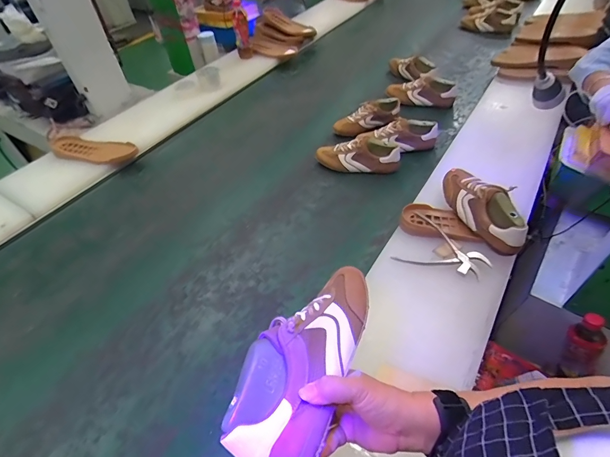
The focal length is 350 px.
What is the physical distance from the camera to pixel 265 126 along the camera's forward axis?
1.25 metres

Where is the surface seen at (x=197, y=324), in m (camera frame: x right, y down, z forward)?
(-0.226, 0.201, 0.732)

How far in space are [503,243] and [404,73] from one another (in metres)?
1.04

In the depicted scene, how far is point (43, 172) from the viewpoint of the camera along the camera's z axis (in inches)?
41.43

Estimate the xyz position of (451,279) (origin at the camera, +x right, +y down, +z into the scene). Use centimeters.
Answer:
(30.1, 10.4, 71.7)

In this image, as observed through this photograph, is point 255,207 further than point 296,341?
Yes

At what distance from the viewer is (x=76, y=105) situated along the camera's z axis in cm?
129.5

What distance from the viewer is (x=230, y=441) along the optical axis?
31.8 centimetres

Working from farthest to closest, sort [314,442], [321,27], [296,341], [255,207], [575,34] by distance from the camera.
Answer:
[321,27] > [575,34] > [255,207] > [296,341] > [314,442]

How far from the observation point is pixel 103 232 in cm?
93.4

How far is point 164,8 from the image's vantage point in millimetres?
1655

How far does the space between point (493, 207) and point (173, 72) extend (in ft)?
5.83

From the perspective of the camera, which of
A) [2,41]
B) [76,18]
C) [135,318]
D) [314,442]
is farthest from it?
[2,41]

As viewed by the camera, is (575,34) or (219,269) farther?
(575,34)

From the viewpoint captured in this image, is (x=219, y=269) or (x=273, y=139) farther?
(x=273, y=139)

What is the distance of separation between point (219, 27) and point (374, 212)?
161.1cm

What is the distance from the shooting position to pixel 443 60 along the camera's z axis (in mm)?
1659

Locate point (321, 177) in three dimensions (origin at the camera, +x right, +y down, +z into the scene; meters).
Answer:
(0.050, -0.152, 1.042)

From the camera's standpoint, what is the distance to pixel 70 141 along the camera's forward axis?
1.17 meters

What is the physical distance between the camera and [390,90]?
4.345 feet

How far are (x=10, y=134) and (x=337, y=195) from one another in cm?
167.4

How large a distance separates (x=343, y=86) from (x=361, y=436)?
4.953ft

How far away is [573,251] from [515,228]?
337 millimetres
